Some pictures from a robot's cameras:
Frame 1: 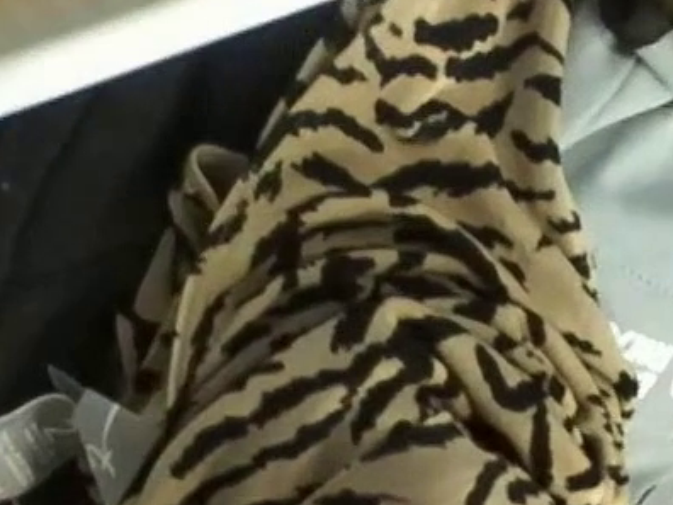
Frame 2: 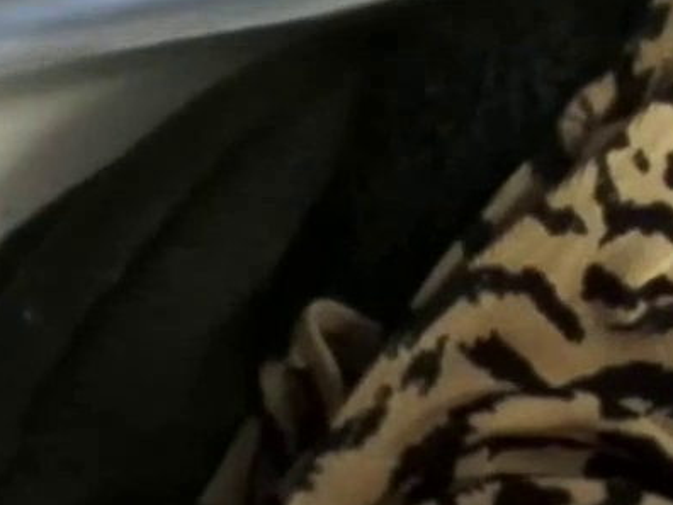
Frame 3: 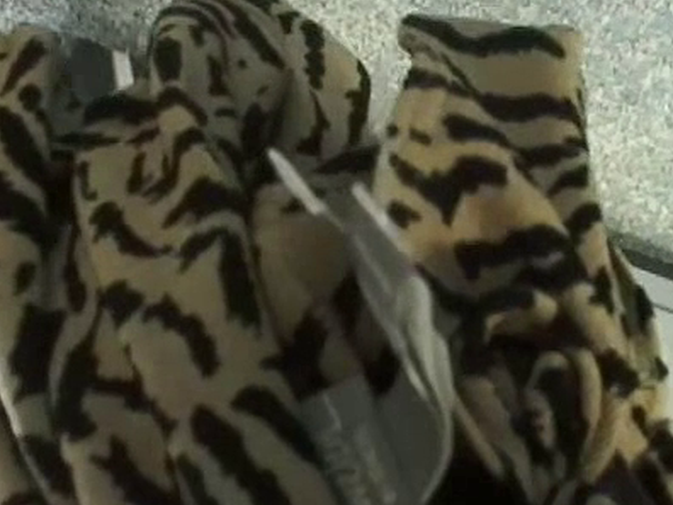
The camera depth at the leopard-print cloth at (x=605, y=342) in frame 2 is 17.1cm.
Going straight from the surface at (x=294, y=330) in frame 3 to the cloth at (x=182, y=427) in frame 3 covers 2.0cm.
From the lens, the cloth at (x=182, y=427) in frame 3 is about 15.6cm away.
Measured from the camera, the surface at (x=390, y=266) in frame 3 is 16.3cm away.
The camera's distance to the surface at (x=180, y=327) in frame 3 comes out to 16.3cm.
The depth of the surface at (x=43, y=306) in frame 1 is 24.6cm.
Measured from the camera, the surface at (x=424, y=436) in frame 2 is 16.0cm away.
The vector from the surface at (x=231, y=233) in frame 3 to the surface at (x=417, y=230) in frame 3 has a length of 2.5cm.
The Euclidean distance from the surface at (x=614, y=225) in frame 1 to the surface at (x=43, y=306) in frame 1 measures 12.3cm.
